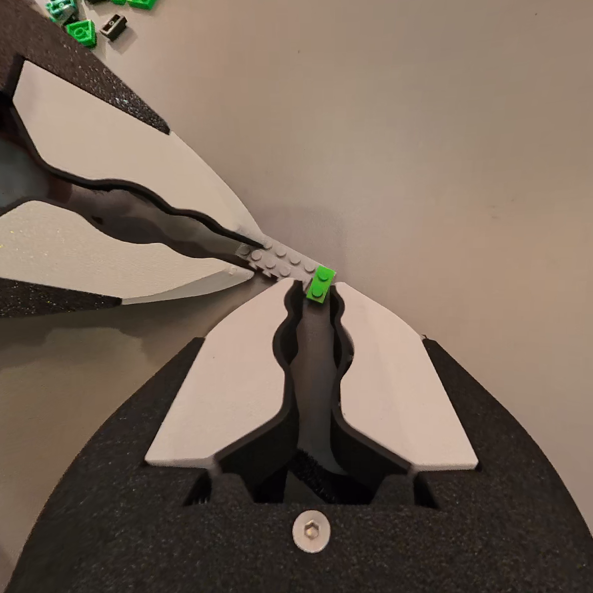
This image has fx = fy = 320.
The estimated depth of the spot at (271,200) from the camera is 169 millimetres.
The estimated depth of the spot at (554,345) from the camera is 129 millimetres.
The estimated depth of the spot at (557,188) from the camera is 146 millimetres.
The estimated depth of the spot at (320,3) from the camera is 196 millimetres.
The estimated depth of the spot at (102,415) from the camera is 154 millimetres.
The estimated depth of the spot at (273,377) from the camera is 81 millimetres.
